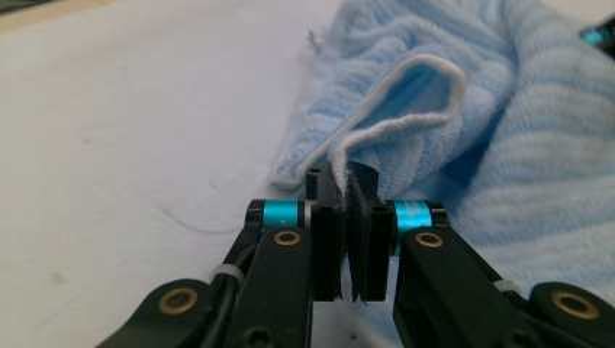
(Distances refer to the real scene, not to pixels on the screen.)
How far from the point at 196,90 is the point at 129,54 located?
2.48 inches

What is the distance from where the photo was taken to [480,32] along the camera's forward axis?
0.178 m

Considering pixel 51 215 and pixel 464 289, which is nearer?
pixel 464 289

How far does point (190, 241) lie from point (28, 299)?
57 mm

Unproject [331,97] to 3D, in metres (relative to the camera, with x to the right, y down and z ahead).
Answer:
(0.013, -0.040, 0.167)

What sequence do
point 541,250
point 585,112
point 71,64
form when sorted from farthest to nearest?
point 71,64, point 585,112, point 541,250

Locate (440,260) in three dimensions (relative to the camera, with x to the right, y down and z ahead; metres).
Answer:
(0.028, 0.018, 0.066)

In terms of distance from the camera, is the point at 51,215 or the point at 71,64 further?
the point at 71,64

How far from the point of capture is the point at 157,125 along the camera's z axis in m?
0.169

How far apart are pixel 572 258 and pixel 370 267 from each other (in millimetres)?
74

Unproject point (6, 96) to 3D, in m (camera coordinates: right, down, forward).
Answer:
(-0.168, -0.043, 0.175)

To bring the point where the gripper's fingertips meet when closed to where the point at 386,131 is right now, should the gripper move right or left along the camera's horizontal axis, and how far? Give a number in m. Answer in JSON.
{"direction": "right", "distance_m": 0.020}

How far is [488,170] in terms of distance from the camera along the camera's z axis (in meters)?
0.128

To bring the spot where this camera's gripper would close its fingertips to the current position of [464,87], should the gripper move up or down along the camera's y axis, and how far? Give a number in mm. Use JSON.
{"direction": "up", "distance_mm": 41}

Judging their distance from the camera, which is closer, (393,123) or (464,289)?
(464,289)

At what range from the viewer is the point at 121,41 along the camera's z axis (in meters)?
0.218

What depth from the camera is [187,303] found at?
55 mm

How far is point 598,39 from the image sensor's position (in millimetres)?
191

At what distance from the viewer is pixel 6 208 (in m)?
0.132

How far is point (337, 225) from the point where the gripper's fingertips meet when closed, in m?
0.033

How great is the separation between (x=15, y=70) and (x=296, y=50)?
0.574 ft

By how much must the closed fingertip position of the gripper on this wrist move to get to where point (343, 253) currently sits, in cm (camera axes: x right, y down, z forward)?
(0.0, 1.4, -2.7)

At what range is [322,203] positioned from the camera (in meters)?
0.085

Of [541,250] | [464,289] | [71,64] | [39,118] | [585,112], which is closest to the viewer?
[464,289]

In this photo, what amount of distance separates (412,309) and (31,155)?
180 millimetres

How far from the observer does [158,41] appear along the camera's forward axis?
0.725 ft

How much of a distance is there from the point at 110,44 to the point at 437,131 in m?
0.219
